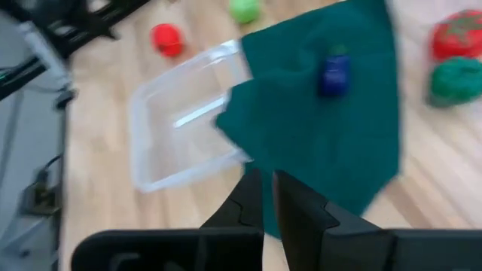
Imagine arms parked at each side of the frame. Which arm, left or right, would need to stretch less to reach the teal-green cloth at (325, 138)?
right
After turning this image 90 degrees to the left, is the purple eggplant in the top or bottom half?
top
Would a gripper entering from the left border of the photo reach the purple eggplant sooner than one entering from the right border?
no
